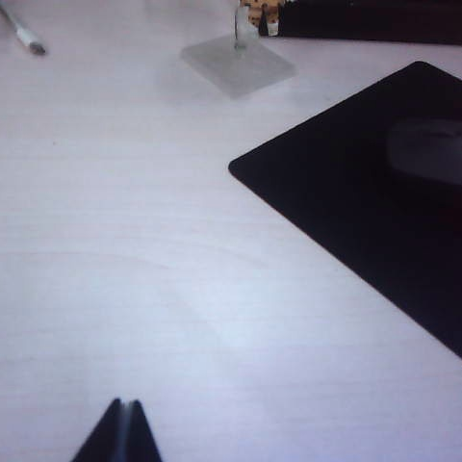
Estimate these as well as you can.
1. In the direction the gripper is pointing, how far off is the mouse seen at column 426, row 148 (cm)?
16.6
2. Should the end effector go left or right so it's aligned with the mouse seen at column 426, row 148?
right
